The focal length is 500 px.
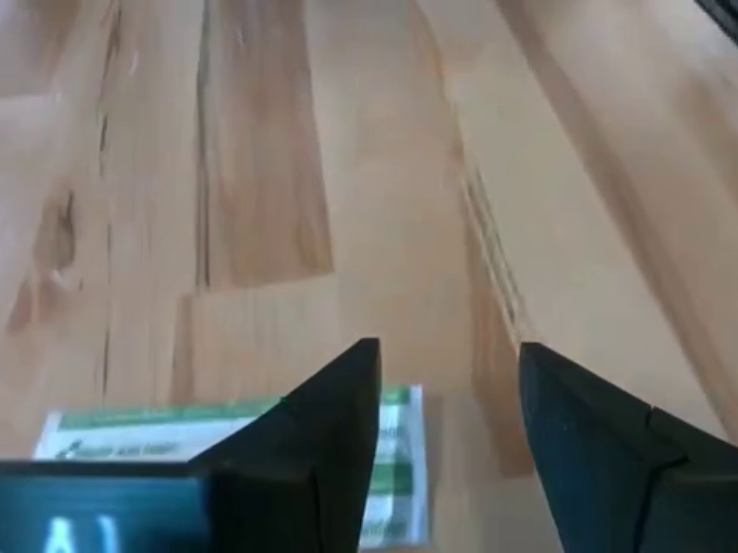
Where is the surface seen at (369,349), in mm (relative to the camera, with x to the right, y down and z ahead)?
(0, 15, 100)

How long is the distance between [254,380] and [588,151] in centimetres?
12.0

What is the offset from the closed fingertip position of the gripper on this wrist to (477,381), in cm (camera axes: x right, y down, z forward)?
(0.5, 0.4, 0.4)

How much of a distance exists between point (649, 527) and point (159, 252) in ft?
0.417

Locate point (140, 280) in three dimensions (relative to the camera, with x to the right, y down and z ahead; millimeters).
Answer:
(-59, 1, 134)

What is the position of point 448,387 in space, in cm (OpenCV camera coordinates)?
(1.8, 2.5, 11.1)

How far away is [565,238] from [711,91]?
9.3cm

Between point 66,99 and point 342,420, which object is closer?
point 342,420

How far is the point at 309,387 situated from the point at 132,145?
12.3 centimetres

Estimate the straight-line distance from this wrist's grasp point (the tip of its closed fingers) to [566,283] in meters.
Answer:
0.040

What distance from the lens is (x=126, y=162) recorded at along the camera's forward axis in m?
0.160

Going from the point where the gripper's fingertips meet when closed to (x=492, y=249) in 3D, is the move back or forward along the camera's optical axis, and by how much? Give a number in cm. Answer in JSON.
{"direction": "forward", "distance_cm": 2.5}

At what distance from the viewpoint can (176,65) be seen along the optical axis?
0.189 meters

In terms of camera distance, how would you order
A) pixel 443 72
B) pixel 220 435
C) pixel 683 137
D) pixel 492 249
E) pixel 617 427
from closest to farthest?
1. pixel 617 427
2. pixel 220 435
3. pixel 492 249
4. pixel 683 137
5. pixel 443 72

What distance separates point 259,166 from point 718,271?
5.27 inches

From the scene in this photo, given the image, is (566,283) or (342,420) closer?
(342,420)

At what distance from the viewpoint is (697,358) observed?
11.0 centimetres

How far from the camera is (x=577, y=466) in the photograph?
7.6cm

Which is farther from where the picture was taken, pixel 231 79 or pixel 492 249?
pixel 231 79

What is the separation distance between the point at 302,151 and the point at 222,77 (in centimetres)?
5.1

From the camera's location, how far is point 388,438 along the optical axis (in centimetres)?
10.6

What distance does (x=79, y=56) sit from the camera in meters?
0.196

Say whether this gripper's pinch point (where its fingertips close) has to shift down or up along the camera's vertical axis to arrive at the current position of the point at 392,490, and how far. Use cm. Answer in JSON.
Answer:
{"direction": "down", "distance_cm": 2.3}

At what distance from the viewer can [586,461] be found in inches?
2.86

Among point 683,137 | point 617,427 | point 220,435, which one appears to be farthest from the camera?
point 683,137

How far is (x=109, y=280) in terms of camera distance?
0.135 metres

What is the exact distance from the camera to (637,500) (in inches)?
2.36
